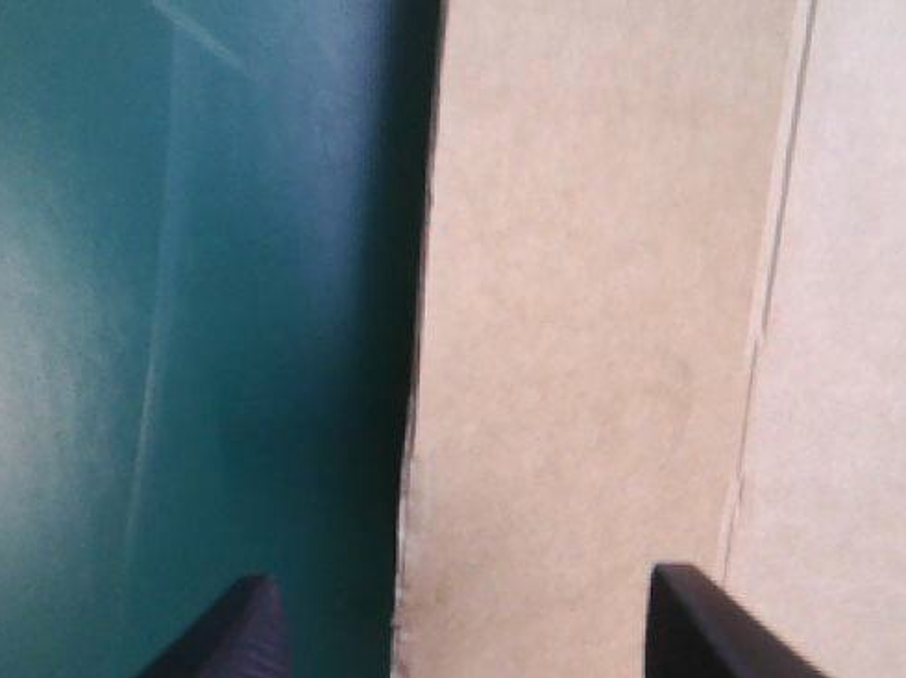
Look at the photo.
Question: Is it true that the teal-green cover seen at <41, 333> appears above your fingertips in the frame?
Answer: Yes

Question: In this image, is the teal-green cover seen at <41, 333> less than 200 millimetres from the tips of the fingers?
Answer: Yes

